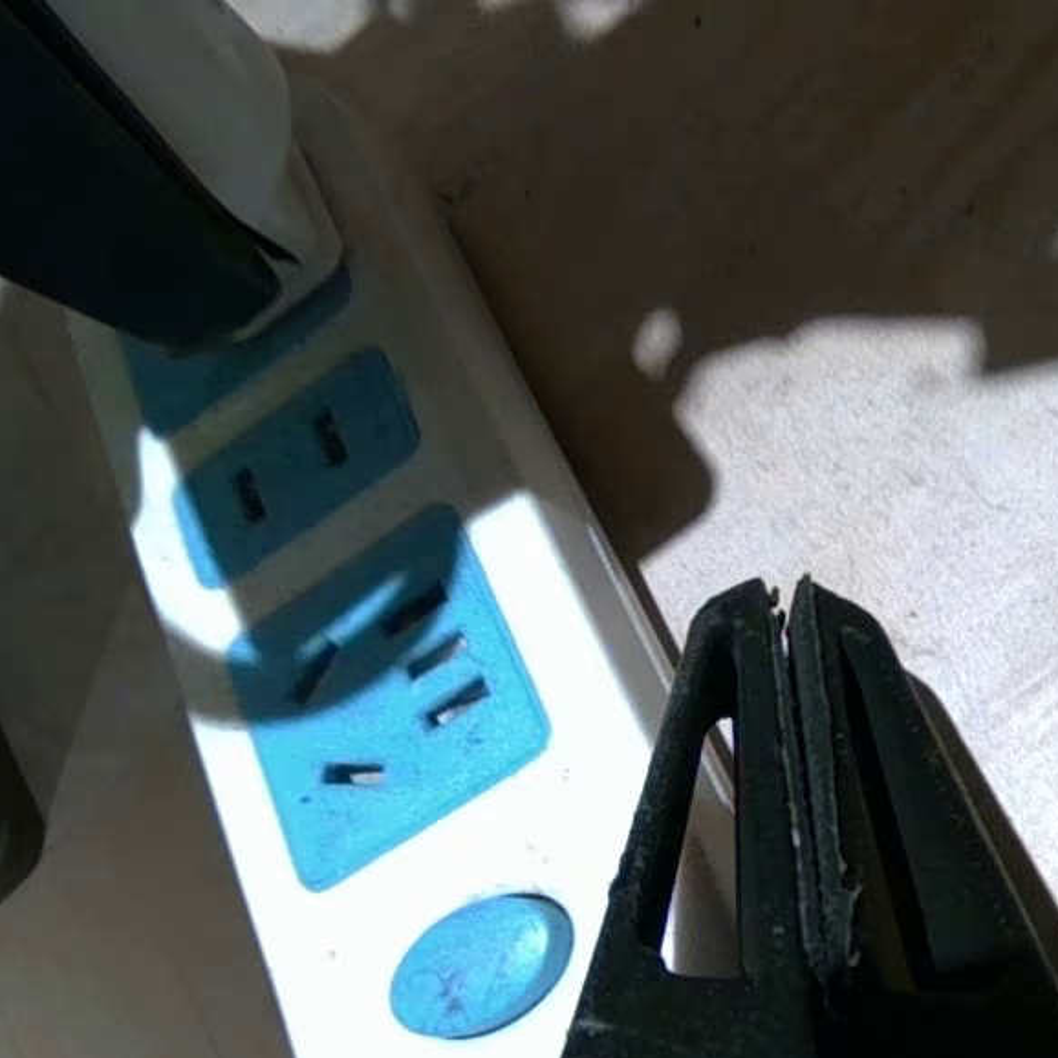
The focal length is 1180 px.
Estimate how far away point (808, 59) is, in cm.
17.1
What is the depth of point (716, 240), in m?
0.169
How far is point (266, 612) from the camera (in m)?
0.147
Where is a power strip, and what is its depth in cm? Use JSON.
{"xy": [423, 674], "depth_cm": 13.8}
